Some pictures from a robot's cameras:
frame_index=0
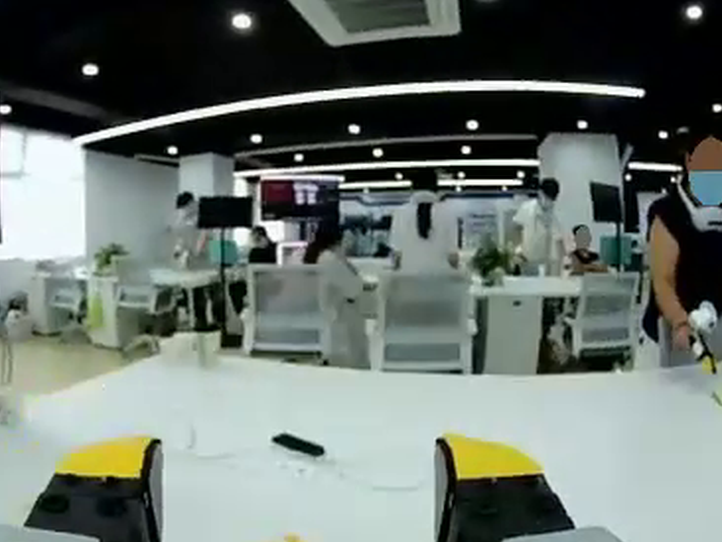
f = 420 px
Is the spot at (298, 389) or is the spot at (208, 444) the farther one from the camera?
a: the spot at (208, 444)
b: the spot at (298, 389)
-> b
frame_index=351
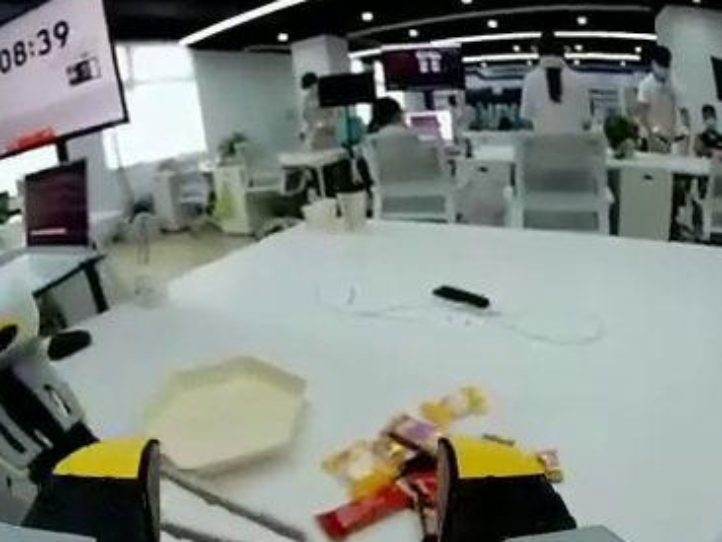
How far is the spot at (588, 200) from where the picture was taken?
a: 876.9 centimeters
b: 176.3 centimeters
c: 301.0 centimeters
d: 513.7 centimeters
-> b
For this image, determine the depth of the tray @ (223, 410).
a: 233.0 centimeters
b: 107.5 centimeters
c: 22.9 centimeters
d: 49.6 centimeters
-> d
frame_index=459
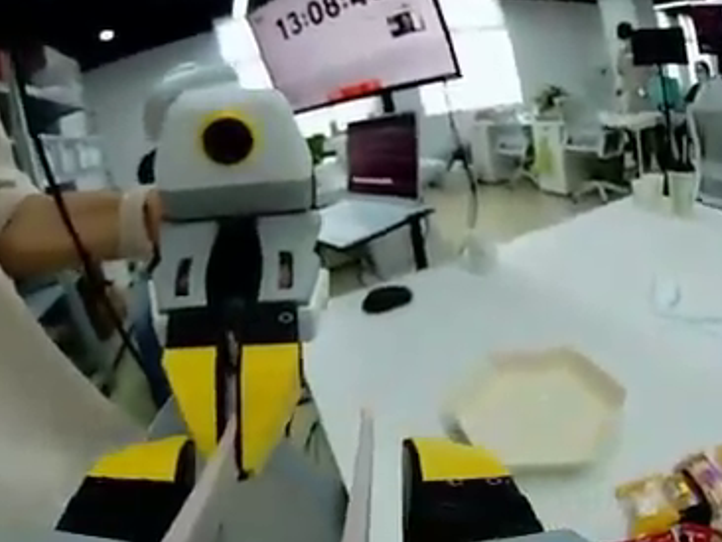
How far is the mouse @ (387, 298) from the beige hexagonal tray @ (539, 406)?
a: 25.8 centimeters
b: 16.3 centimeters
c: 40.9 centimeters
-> c
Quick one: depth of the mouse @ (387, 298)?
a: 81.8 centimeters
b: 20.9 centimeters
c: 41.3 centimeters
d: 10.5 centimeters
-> a
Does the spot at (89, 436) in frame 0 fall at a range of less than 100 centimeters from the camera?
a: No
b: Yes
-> b
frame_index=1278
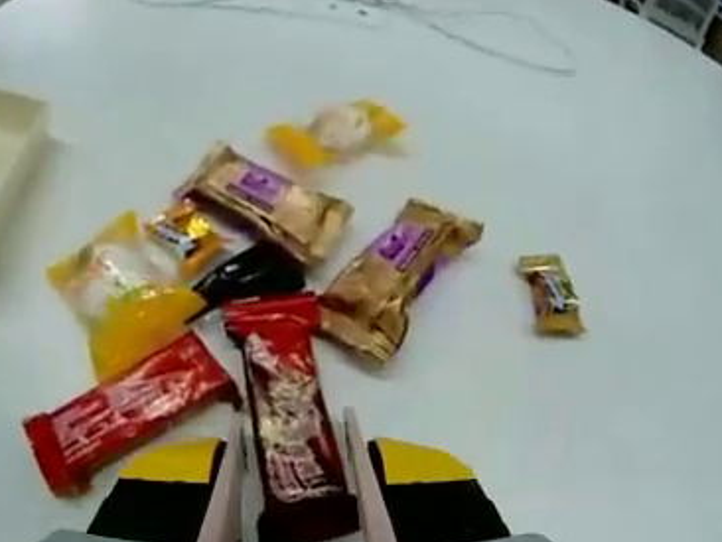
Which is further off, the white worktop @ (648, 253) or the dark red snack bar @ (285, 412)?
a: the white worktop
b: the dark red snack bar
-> a
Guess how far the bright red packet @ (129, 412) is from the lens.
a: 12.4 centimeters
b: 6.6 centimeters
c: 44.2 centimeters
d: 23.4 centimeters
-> a
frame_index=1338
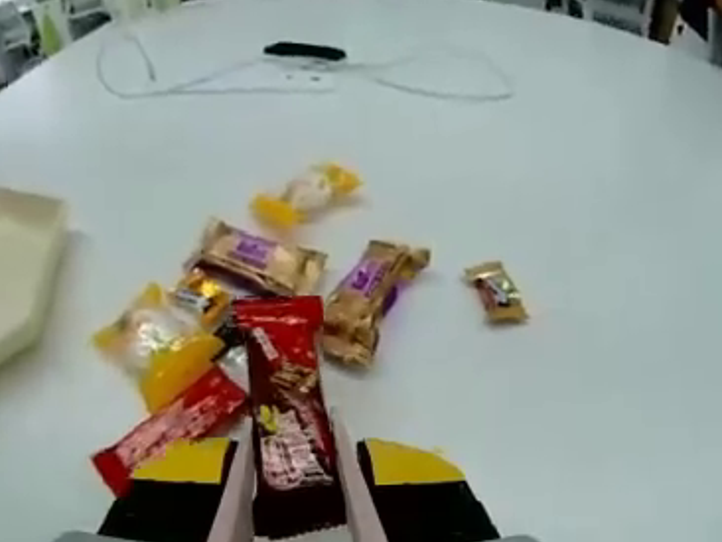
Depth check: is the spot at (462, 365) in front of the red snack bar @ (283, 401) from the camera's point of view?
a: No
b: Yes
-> a
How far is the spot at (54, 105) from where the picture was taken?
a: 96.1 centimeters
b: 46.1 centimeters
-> b
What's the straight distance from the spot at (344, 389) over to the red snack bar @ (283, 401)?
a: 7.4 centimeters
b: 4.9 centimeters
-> a
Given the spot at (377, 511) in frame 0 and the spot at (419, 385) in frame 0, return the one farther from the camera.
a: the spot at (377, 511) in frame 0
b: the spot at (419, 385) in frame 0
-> b
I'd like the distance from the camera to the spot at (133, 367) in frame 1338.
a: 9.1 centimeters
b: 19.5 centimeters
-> b
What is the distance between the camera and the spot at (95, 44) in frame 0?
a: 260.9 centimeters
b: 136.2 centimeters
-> a
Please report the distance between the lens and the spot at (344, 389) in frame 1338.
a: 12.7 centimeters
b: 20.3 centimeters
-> b
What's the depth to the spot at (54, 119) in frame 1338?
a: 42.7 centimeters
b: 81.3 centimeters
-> a
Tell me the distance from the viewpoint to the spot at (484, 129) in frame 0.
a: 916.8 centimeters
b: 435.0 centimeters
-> b
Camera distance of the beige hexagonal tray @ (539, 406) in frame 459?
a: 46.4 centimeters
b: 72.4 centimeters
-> a
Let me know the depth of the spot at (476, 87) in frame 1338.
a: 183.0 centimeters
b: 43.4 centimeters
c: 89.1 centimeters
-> b
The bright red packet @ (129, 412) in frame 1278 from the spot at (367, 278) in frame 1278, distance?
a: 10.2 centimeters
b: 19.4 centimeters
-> a
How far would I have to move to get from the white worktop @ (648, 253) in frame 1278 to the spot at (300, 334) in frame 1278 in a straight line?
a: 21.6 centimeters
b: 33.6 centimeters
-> a
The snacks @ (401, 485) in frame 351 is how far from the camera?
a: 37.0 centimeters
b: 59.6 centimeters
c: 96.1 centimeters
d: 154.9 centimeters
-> a
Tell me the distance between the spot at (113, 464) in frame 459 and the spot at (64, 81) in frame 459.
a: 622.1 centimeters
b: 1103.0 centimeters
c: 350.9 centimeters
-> c
